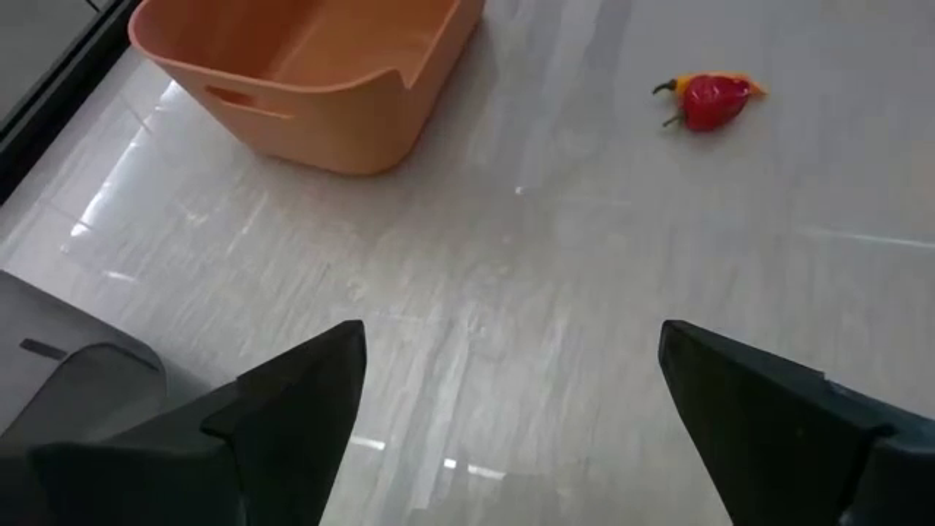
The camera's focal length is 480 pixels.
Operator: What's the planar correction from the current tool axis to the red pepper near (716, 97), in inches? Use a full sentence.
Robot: It's 4.9 inches right and 2.2 inches up in the gripper's frame.
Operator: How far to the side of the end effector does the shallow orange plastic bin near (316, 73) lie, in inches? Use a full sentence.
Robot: Seen from the wrist camera, the shallow orange plastic bin near (316, 73) is offset from the fingertips by 4.5 inches left.
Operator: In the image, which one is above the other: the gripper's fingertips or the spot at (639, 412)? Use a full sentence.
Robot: In the image, the gripper's fingertips are above the spot at (639, 412).
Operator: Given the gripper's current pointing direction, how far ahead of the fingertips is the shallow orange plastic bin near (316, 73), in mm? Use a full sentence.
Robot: The forward offset of the shallow orange plastic bin near (316, 73) from the gripper's fingertips along the approach axis is 244 millimeters.
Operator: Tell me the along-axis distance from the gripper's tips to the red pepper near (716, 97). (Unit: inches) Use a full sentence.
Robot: The fingertips would draw even with the red pepper near (716, 97) after a forward move of 7.0 inches.
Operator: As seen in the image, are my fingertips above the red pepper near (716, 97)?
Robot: No.
